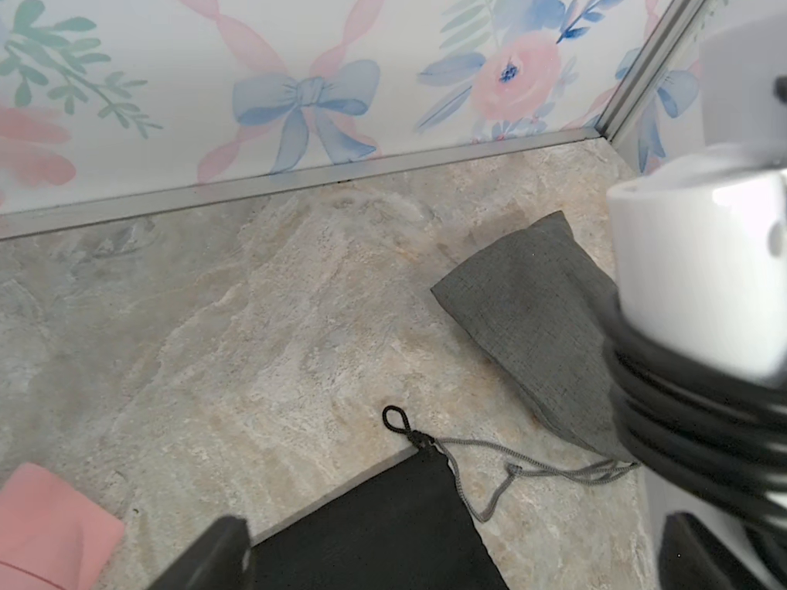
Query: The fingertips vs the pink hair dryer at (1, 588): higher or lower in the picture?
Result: The fingertips are higher in the picture.
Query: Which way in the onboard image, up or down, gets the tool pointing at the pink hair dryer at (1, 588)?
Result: Looks like down.
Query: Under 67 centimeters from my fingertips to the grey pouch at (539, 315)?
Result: yes
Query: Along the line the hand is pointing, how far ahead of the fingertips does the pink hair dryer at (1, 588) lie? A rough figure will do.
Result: 8 centimeters ahead.
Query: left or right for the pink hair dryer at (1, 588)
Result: Left, that's it.
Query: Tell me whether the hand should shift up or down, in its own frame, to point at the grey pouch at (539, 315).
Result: It's down.
